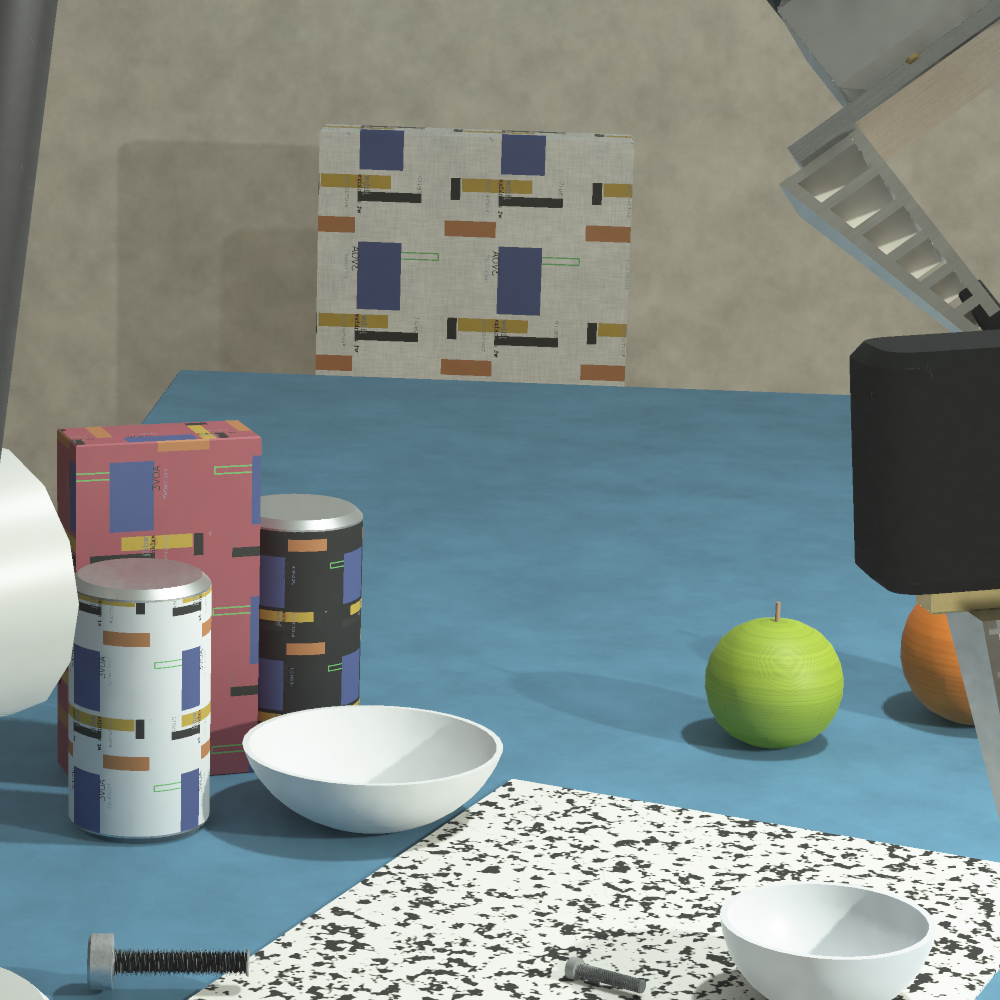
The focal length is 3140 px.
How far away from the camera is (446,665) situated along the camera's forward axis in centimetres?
175.9

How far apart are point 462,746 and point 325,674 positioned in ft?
0.312

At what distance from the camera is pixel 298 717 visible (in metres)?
1.538

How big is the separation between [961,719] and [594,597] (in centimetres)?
31.6

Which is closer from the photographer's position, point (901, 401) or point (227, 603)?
point (901, 401)

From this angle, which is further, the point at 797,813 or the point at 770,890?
the point at 797,813

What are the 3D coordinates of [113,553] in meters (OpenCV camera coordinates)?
(-0.186, 0.026, 1.512)

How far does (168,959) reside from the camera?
1.278m

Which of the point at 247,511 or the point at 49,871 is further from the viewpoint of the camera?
the point at 247,511

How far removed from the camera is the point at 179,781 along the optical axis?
57.30 inches

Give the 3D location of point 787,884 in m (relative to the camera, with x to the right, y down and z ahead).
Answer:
(0.121, 0.162, 1.326)

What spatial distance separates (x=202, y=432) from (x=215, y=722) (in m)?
0.144

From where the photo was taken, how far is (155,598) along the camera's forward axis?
4.690ft

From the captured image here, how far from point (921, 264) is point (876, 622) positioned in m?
1.127

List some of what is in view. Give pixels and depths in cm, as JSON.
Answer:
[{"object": "can", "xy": [309, 603], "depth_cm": 157.4}]

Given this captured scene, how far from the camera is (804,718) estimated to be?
160.1 centimetres

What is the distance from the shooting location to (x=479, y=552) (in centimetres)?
200.9

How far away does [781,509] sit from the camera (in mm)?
2150
